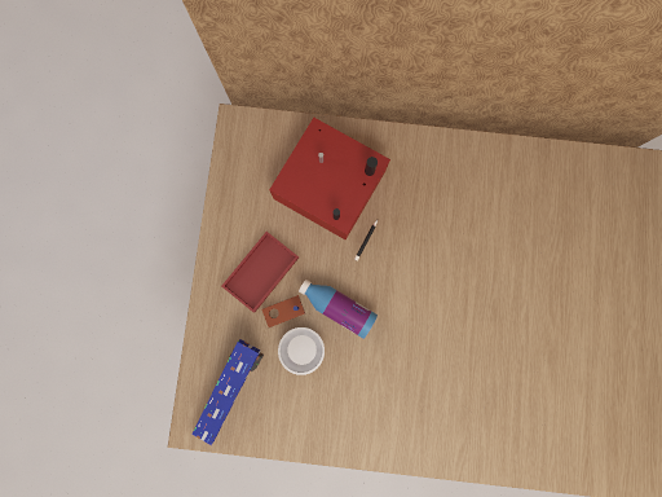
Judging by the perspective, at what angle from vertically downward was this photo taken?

8 deg

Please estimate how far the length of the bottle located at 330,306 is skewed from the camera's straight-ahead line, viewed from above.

59 deg

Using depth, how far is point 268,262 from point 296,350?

196 millimetres

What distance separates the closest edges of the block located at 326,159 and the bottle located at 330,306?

106 millimetres

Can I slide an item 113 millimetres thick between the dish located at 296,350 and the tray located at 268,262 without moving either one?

no

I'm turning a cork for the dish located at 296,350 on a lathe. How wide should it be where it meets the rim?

87 millimetres

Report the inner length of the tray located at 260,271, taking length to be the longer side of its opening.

140 millimetres

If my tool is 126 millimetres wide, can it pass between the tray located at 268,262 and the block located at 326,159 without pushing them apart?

no

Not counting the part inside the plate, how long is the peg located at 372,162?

57 millimetres

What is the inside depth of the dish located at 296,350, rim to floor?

24 millimetres

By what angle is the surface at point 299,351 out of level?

0 deg

